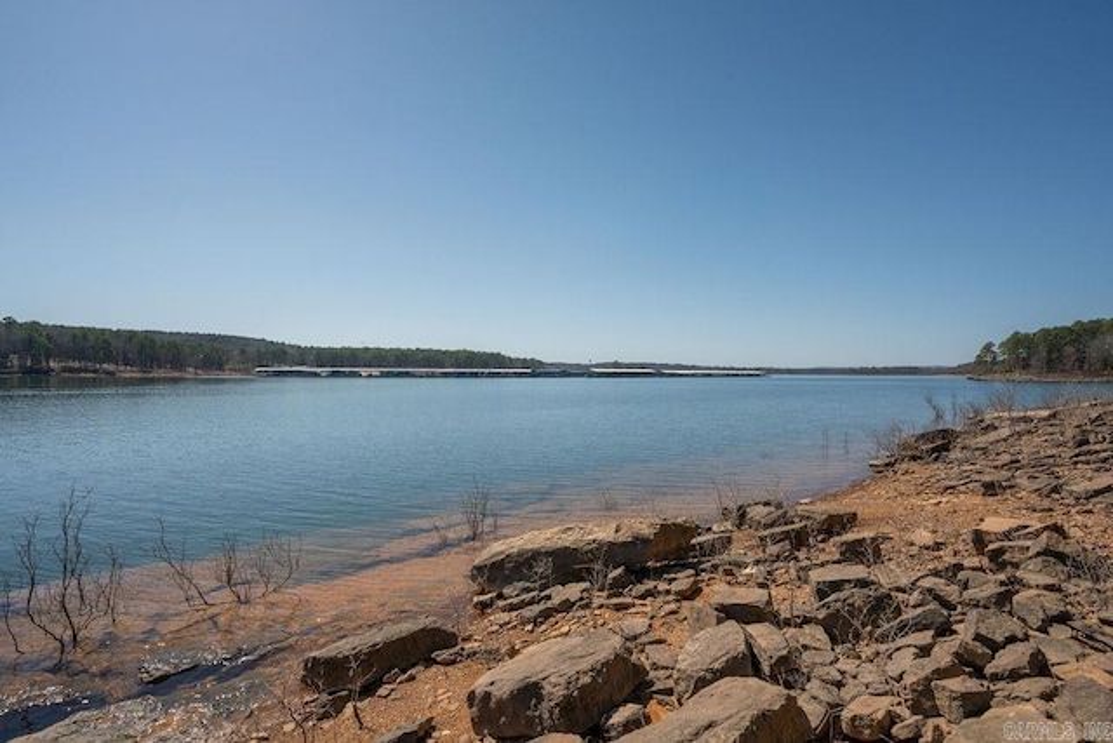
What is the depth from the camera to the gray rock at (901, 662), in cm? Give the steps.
Opposite edges: (915, 647), (887, 676)
Physical size parallel to the image plane ≈ 36.1 cm
Size in pixels = √((915 − 887)² + (676 − 647)²) = 40 px
Focal length ≈ 600 px
Distance from the camera = focal length × physical size / size in pixels = 600 × 36.1 / 40 = 541.5 cm
